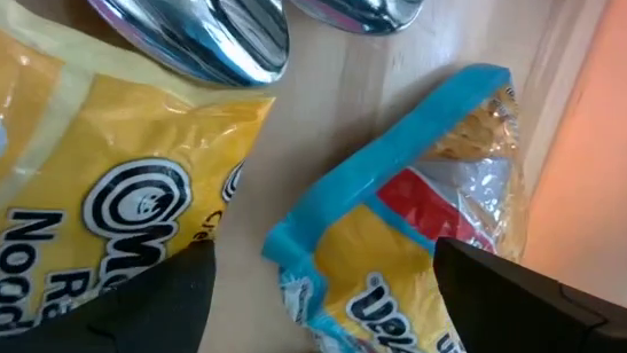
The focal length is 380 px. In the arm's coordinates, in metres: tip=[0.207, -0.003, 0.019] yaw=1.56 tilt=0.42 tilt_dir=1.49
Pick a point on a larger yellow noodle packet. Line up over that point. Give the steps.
Larger yellow noodle packet: at (60, 210)
Going straight down, the gripper lands at: (332, 257)
Error right in the picture ~ -0.064 m
Error up in the picture ~ 0.028 m
Picture right, in the arm's axes = (cos(yaw), sin(yaw)) = (cos(1.56), sin(1.56)) = (0.011, 1.000)
Picture up, in the arm's axes = (-sin(yaw), cos(yaw)) = (-1.000, 0.011)
Move = error right * picture right + error up * picture up = -0.064 * (0.011, 1.000) + 0.028 * (-1.000, 0.011) = (-0.029, -0.064) m
Goal = tip + move = (0.207, -0.003) + (-0.029, -0.064) = (0.178, -0.067) m
Distance to move = sqrt((-0.029)**2 + (-0.064)**2) = 0.070 m
Already lined up (within 0.02 m)? 0.070 >= 0.02, so no
